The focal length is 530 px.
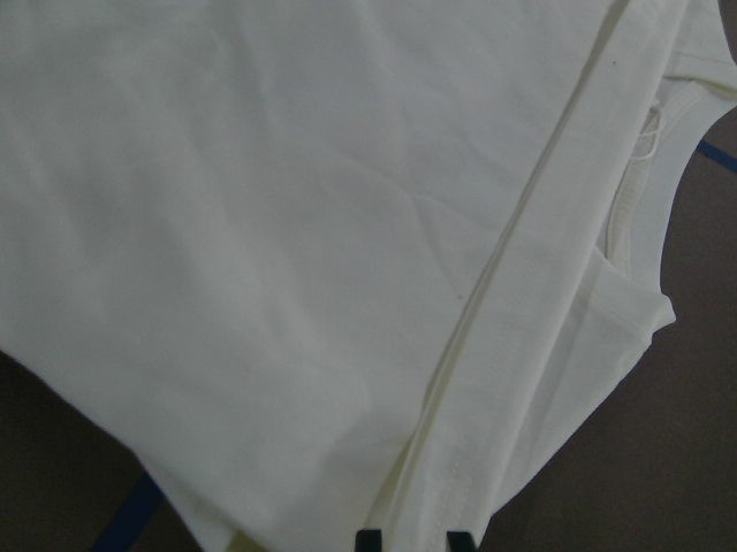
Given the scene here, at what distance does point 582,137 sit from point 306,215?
0.153 metres

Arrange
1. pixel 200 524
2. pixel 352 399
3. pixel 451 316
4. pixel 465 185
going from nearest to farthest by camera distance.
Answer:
pixel 200 524
pixel 352 399
pixel 451 316
pixel 465 185

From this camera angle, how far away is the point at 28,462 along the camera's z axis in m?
0.174

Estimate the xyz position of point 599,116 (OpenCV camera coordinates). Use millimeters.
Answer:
(122, -84, 283)

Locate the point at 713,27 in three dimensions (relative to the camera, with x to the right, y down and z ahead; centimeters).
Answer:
(22.1, -16.0, 34.1)

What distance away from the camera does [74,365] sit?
7.06 inches

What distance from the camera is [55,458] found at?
176mm

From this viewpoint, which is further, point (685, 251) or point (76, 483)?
point (685, 251)

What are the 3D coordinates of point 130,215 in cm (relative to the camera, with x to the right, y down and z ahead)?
(-9.1, -2.2, 20.2)

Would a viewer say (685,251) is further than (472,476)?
Yes

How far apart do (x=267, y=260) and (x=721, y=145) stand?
26.3 cm

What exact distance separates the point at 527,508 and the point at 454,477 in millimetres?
36

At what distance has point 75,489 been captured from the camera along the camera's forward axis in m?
0.174

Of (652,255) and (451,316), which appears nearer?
(451,316)

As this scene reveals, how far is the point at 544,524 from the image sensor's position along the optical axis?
0.198 metres

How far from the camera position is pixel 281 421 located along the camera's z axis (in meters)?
0.186

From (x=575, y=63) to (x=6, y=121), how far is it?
0.913 ft

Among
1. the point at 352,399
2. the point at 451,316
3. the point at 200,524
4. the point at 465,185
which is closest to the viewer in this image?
the point at 200,524

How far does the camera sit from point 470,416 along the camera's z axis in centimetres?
20.1

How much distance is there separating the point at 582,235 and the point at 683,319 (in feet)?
0.201

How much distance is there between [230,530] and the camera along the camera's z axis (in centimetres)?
17.3

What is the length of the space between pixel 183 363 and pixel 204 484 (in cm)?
4.1

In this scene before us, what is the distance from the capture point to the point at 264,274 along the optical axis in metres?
0.209
